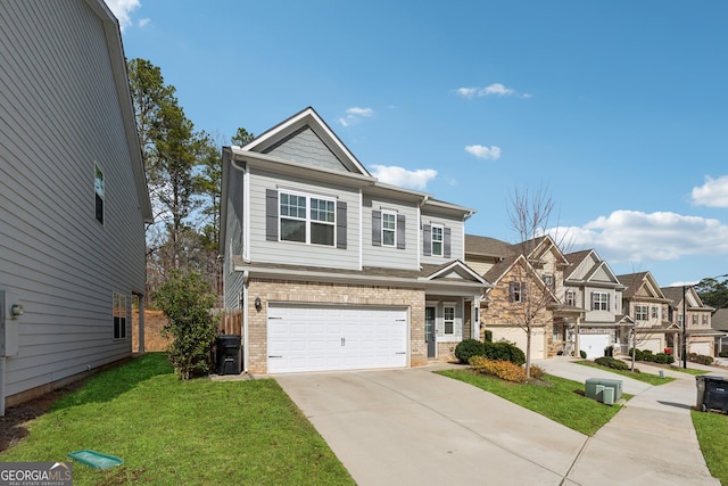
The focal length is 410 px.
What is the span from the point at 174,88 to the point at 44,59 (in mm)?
21230

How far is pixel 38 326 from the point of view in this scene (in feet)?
26.9

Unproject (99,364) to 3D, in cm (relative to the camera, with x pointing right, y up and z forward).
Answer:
(-788, -362, 1234)

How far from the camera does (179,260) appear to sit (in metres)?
30.1

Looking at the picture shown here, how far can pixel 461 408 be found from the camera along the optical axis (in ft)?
30.3

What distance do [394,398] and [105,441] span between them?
5.75 meters

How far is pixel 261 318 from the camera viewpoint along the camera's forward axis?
465 inches

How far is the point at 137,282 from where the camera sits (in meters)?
19.0

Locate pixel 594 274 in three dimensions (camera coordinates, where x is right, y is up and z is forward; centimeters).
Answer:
(1759, -243, 3166)

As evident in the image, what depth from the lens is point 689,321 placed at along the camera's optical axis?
43.6m

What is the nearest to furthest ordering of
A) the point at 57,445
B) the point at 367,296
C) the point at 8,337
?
the point at 57,445 → the point at 8,337 → the point at 367,296

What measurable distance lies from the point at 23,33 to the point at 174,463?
8170mm

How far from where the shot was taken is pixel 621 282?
37344 mm

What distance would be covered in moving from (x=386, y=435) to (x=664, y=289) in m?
48.4

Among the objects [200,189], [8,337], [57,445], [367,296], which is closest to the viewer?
[57,445]

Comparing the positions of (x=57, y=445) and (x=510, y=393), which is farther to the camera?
(x=510, y=393)

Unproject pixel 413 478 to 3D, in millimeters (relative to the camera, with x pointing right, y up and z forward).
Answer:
(662, -3149, 5543)

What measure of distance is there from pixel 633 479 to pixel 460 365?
28.6 ft

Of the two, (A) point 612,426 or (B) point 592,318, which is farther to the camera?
(B) point 592,318

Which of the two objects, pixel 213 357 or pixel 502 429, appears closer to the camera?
pixel 502 429

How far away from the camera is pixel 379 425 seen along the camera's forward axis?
7621 mm

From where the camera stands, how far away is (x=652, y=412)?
11.5 m

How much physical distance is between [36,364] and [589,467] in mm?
10161
